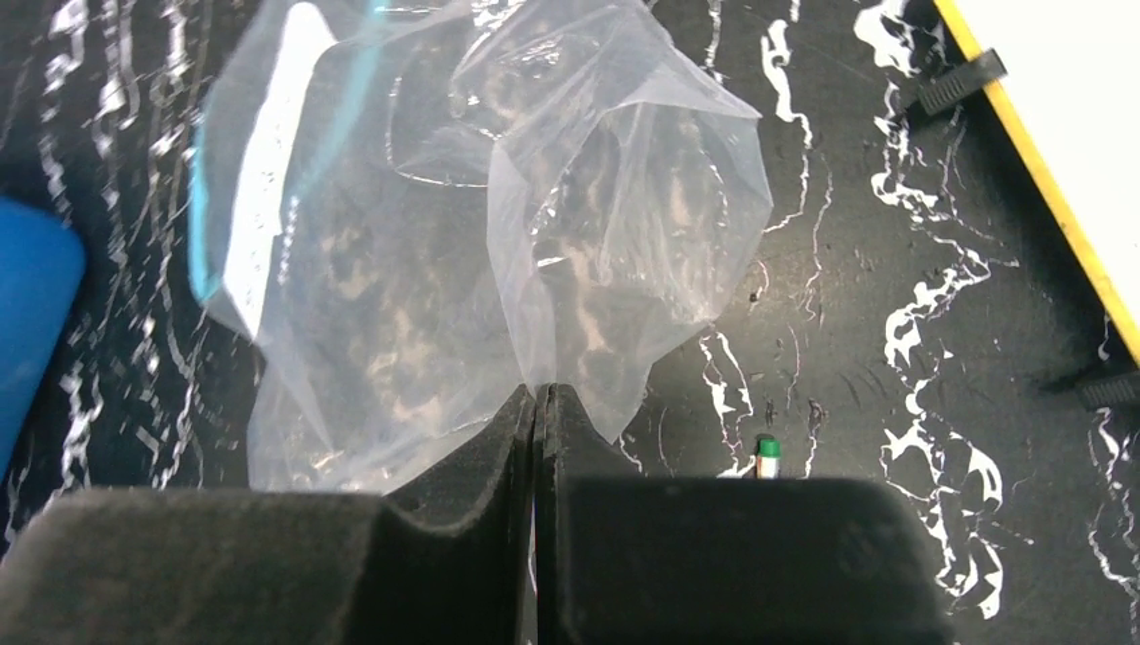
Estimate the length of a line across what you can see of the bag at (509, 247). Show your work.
Real size ≈ 31.7 cm
Opposite edges: (190, 247), (756, 247)
Size in the image = 756 - 190 = 566 px
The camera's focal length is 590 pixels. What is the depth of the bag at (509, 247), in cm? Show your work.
Distance from the camera = focal length · real size / size in the image = 590 · 31.7 / 566 = 33.0 cm
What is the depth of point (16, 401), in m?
0.334
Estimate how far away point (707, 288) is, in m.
0.286
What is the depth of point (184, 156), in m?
0.343
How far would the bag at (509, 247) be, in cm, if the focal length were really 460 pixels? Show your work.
Distance from the camera = focal length · real size / size in the image = 460 · 31.7 / 566 = 25.8 cm
